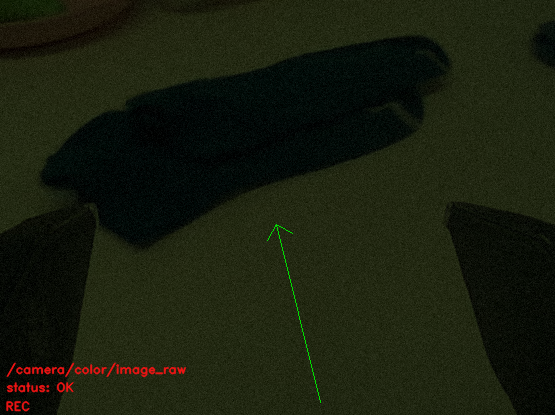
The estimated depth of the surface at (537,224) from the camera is 85 mm.
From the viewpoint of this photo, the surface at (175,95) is 263 mm away.
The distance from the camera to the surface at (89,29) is 393 mm.
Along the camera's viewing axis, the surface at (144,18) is 434 mm out.
